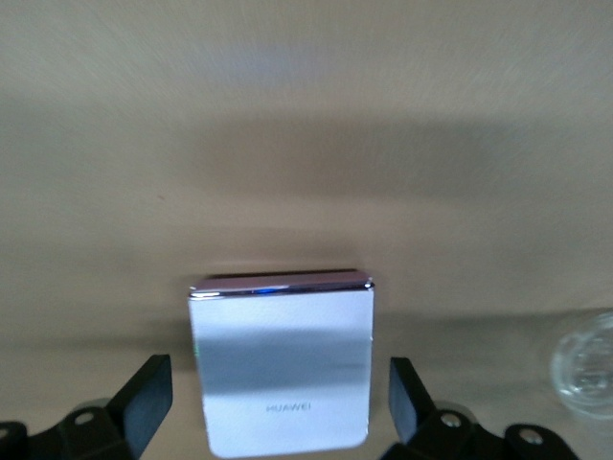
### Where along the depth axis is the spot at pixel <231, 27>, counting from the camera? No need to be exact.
0.13 m

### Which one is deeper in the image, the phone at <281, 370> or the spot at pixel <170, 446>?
The spot at pixel <170, 446>

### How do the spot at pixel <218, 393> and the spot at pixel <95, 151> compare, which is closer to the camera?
The spot at pixel <95, 151>

